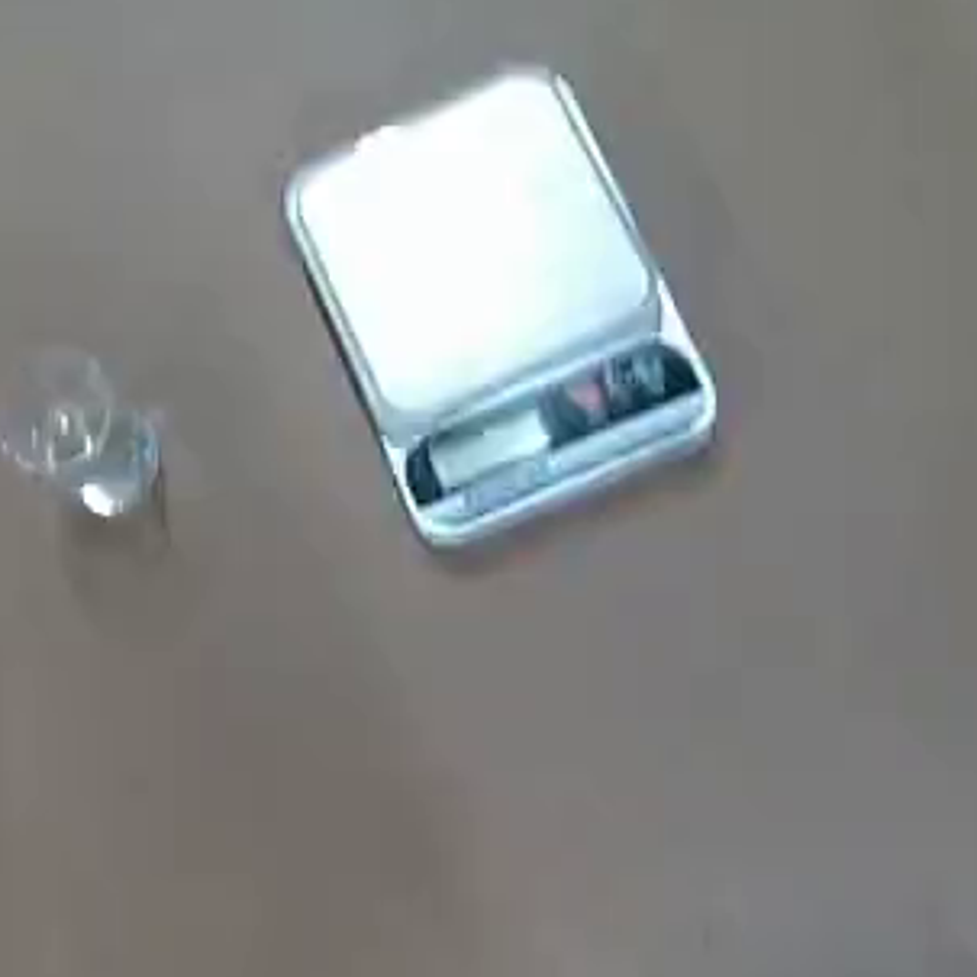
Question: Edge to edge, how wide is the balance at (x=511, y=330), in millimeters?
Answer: Around 148mm

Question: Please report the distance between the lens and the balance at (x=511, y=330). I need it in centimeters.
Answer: Around 58.2cm

